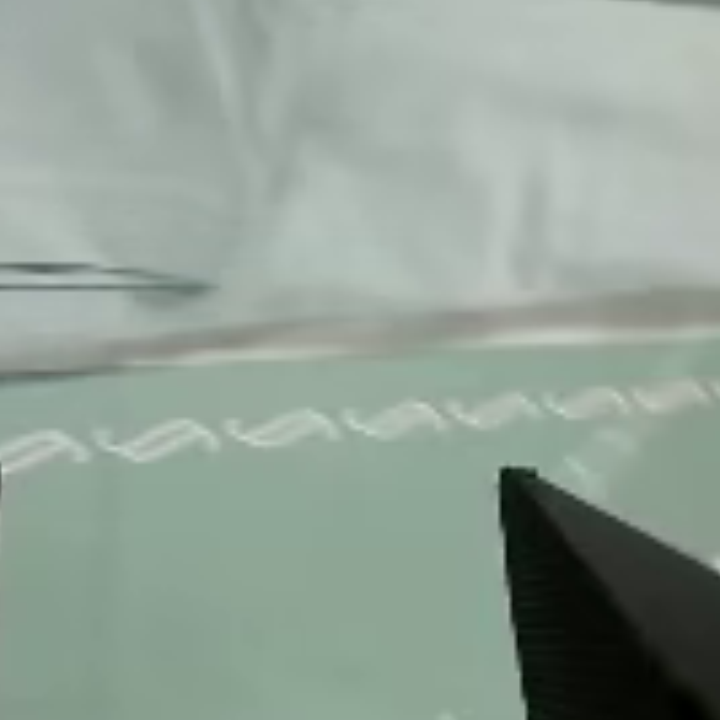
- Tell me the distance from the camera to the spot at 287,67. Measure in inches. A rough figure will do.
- Approximately 12 inches.
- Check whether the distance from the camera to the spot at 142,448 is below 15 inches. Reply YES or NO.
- YES
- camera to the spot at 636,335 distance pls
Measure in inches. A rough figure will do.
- 16 inches or so.
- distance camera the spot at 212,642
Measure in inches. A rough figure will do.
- It's roughly 13 inches from the lens.
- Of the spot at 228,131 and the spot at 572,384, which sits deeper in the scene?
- It's the spot at 572,384.
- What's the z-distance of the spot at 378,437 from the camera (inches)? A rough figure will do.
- It's roughly 14 inches from the lens.
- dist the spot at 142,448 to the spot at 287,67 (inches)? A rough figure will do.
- Roughly 4 inches.
